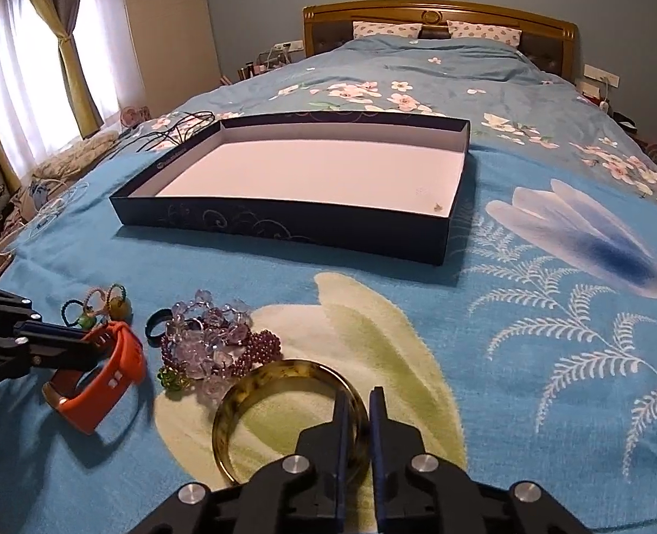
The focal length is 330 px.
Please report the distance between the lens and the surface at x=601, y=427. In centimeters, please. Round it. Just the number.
9
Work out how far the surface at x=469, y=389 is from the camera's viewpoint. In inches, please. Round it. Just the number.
5
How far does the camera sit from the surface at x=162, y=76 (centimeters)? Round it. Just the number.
207
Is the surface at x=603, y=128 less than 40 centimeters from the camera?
No.
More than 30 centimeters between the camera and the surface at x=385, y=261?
No.
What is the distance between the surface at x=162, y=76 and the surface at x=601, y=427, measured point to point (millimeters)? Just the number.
2921
